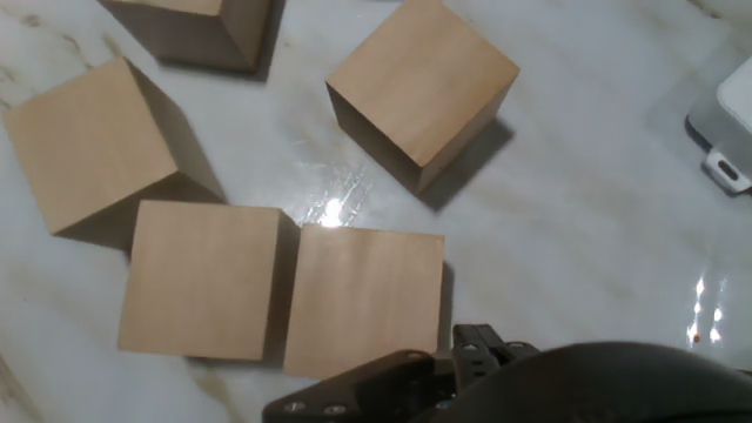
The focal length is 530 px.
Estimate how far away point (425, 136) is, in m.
0.218
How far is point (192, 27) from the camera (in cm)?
24.8
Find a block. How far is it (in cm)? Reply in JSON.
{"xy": [418, 86], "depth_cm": 22.2}
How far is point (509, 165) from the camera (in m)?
0.274
